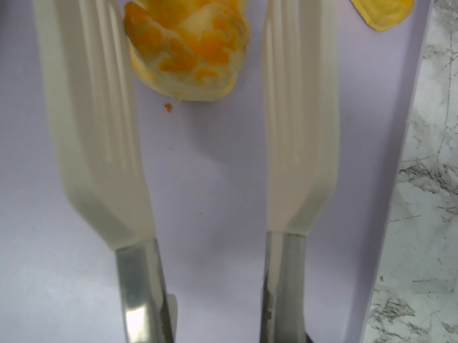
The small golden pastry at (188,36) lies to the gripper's left.
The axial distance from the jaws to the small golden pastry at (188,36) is 45mm.
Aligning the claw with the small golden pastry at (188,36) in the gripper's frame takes 13mm to the left and 99mm up.
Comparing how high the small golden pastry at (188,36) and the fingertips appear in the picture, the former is higher.
